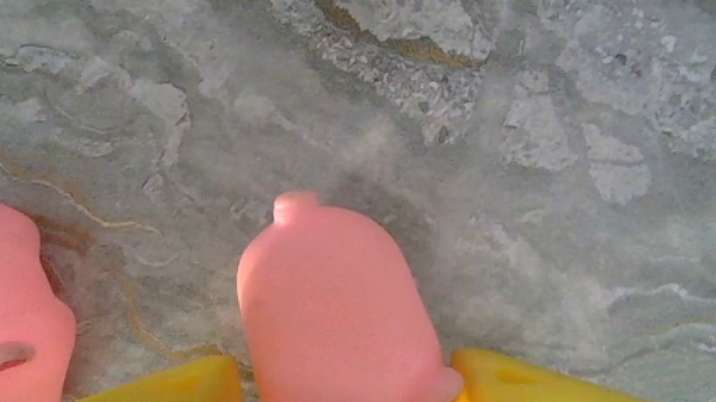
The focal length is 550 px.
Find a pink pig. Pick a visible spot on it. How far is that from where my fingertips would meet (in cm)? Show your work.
Where the fingertips would meet: pixel (345, 378), depth ≈ 9.3 cm
Pink pig: pixel (355, 380), depth ≈ 7.5 cm
Ahead = object depth - fingertip depth = 7.5 - 9.3 = -1.8 cm
Right of the fingertips ≈ 0.1 cm
Down from the fingertips ≈ -0.7 cm
Distance = √(ahead² + right² + down²) = √((-1.8)² + 0.1² + (-0.7)²) = 1.9 cm
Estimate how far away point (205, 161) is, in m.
0.110
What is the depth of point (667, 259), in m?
0.105
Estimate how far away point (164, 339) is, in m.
0.107
